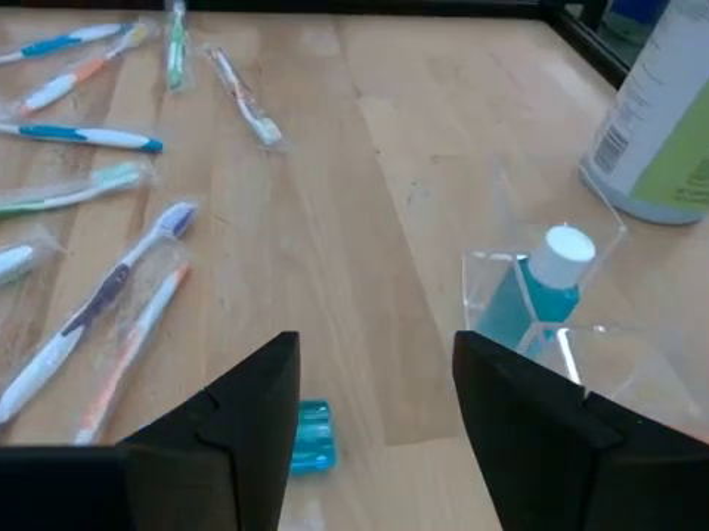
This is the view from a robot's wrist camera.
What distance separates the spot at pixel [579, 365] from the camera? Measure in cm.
29.7 centimeters

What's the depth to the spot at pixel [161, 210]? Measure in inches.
13.5 inches

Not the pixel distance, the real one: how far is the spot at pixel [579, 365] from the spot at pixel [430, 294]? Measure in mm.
99 millimeters

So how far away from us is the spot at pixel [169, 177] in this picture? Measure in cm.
36.8 centimeters

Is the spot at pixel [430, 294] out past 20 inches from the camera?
No

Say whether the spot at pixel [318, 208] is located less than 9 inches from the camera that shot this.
No

